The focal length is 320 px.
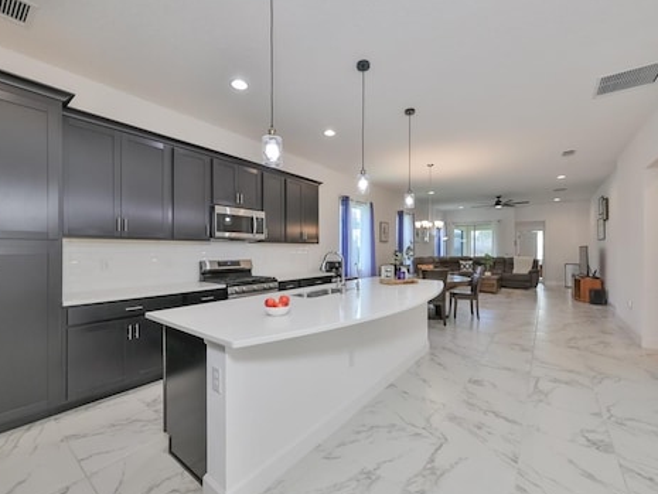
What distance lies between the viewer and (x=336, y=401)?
2277 mm

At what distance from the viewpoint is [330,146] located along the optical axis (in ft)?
16.3

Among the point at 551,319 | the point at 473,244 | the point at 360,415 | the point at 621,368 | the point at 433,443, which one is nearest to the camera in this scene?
the point at 433,443

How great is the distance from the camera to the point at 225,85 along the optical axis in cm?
314

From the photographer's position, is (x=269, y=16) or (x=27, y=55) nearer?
(x=269, y=16)

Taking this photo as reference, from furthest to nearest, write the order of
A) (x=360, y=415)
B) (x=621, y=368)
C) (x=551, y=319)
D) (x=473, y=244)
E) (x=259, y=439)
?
(x=473, y=244), (x=551, y=319), (x=621, y=368), (x=360, y=415), (x=259, y=439)

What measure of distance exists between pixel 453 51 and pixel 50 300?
3.56 metres

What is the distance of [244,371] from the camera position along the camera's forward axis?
1627 millimetres

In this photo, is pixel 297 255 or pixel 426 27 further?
pixel 297 255

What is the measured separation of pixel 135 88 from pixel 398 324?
346cm

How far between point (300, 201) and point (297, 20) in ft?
9.93

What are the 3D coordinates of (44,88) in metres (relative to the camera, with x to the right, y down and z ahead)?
(-2.03, -1.14, 2.42)

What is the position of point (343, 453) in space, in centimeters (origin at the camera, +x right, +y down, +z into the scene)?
(10, 128, 199)

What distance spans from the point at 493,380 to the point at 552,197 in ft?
29.3

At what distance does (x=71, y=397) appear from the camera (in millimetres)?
2543

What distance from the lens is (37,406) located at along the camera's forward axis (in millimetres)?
2390

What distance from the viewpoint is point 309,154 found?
541 cm

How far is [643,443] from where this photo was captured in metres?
1.98

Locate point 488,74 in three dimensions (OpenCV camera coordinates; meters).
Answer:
(1.44, -1.53, 2.83)

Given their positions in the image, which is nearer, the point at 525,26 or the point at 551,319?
the point at 525,26

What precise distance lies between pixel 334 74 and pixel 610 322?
19.0 feet

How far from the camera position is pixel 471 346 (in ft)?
13.3

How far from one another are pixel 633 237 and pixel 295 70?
5.01 m
